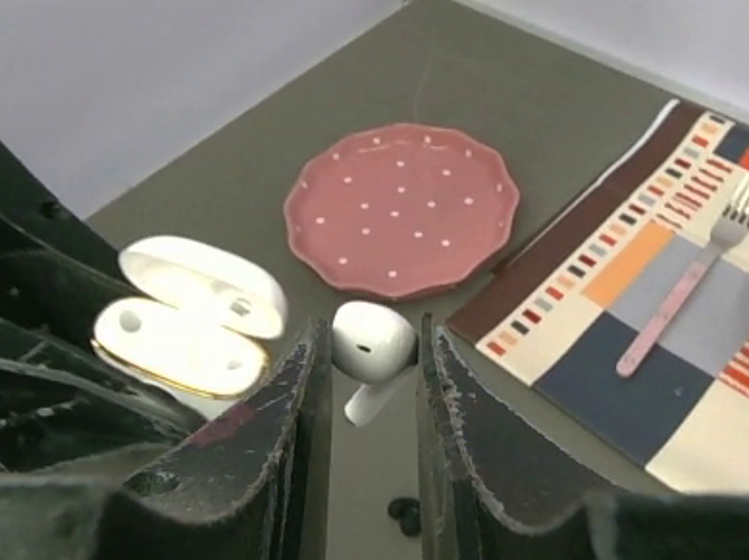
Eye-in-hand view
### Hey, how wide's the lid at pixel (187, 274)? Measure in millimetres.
Just about 20 mm.

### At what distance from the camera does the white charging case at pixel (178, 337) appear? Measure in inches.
Roughly 8.4 in from the viewpoint.

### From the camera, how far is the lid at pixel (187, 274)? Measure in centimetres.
Estimated at 21.8 cm.

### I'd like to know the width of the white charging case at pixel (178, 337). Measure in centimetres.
Something like 4.3 cm.

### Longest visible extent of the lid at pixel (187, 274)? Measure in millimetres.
Somewhere around 50 mm.

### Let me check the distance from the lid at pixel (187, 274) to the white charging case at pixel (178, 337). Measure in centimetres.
Looks like 1.8 cm.

